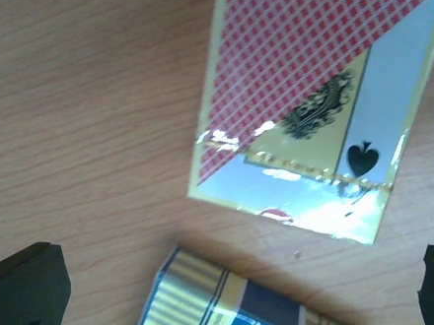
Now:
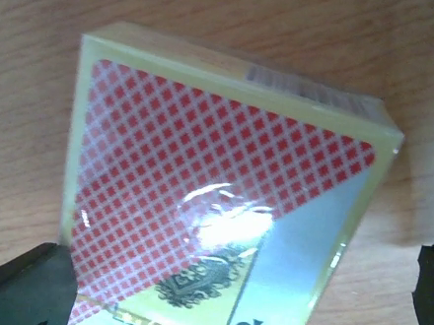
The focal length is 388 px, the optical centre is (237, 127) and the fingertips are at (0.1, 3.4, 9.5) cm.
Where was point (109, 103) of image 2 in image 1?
out of view
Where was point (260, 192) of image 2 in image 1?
[363, 18]
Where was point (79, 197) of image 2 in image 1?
[221, 49]
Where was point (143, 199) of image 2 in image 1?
[272, 41]
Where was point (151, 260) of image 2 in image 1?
[277, 97]
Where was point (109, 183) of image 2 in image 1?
[246, 32]
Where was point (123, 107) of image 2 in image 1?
out of view
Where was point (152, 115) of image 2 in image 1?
out of view
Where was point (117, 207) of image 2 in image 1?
[251, 52]
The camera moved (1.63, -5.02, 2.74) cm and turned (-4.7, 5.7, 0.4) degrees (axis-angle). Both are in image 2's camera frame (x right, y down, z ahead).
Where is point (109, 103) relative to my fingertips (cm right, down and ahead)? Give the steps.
Same point in image 1: out of view, so can't triangulate
Depth ≈ 7.6 cm
Right of the camera = (x - centre x) × depth / focal length = (109 - 237) × 7.6 / 388 = -2.5 cm
Down from the camera = (y - centre y) × depth / focal length = (103 - 127) × 7.6 / 388 = -0.5 cm
From the fingertips = (right, down, depth) - fingertips = (-2.5, -0.5, 7.6) - (0.1, 3.4, 9.5) = (-2.6, -3.9, -1.9) cm
Between the fingers? no
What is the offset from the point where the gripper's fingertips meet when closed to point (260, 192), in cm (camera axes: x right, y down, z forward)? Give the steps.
Same point in image 1: (363, 18)
Lens distortion: small
Corrected for the turn = (363, 18) rotated by (4.7, -5.7, -0.4) degrees = (323, -15)
Shift in y = -15 - 192 = -207 px
Pixels from centre = -15 - 127 = -142 px
Depth = (focal length × move down - pixels from centre × move ahead) / shift = (388 × (-5.02) - (-142) × 2.74) / (-207) = (-1947.76 - (-389.08)) / (-207) = -1558.68 / (-207) = 7.5 cm
Right of the camera = (x - centre x) × depth / focal length = (260 - 237) × 7.5 / 388 = 0.4 cm
Down from the camera = (y - centre y) × depth / focal length = (192 - 127) × 7.5 / 388 = 1.3 cm
From the fingertips = (right, down, depth) - fingertips = (0.4, 1.3, 7.5) - (0.1, 3.4, 9.5) = (0.3, -2.1, -2.0) cm
Between the fingers? no
